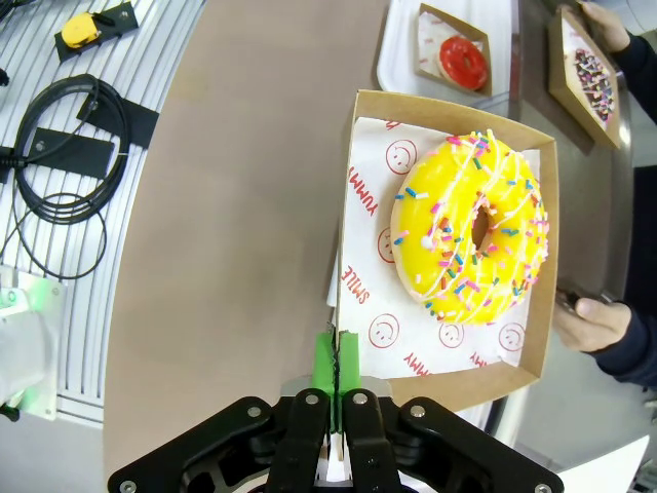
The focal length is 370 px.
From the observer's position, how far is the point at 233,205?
0.430 meters

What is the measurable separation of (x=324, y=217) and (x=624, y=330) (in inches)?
15.02

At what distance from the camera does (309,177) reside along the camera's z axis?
1.508 ft

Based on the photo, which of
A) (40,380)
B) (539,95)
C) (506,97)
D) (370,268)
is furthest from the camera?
(506,97)

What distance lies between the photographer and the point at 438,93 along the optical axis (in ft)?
1.651

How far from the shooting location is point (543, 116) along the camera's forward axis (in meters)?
0.322

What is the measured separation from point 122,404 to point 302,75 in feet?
1.573

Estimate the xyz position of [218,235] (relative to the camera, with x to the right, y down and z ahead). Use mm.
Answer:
(-130, -22, 425)

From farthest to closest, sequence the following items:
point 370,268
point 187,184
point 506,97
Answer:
point 506,97
point 187,184
point 370,268

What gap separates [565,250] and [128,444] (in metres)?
0.560

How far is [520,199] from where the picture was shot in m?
0.188

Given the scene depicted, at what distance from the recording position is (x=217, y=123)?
16.47 inches

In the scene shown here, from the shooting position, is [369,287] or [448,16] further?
[448,16]

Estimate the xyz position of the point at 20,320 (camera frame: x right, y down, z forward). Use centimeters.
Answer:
(-44.3, 9.5, 39.6)

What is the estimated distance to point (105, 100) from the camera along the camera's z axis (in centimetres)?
47.3

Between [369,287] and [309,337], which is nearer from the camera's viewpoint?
[369,287]

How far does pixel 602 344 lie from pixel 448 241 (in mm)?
283

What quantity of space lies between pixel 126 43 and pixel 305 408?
0.652 meters

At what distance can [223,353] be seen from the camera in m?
0.430

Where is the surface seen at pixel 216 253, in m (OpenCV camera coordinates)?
(-0.132, -0.002, 0.424)

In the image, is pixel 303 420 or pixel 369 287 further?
pixel 369 287

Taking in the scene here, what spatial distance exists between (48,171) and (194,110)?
0.283 metres

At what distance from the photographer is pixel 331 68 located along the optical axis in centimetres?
46.4
